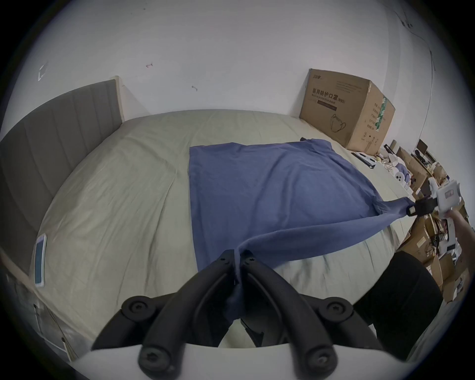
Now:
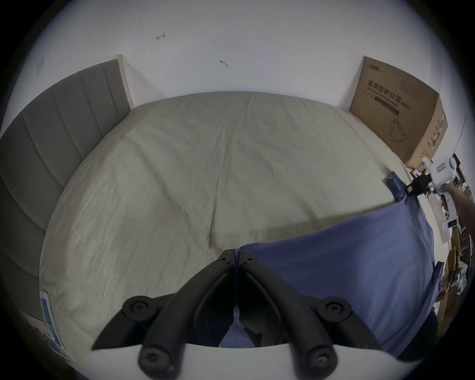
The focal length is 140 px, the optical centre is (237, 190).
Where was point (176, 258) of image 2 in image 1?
[159, 177]
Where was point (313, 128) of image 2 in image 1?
[250, 128]
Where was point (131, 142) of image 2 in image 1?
[130, 140]
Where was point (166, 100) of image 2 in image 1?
[151, 116]
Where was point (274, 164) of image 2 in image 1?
[215, 144]
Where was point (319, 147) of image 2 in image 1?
[249, 136]
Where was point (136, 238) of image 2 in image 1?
[139, 174]
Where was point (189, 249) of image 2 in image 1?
[167, 173]
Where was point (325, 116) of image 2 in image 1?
[268, 121]
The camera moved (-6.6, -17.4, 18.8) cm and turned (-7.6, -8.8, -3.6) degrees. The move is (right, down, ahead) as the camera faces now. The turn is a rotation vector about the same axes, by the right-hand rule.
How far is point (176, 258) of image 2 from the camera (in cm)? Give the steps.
Same point in image 1: (159, 177)
Lens distortion: too large to triangulate
Depth ≈ 15.3 cm
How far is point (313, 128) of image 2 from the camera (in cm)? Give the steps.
Same point in image 1: (250, 128)
Lens distortion: too large to triangulate
Depth ≈ 38.8 cm
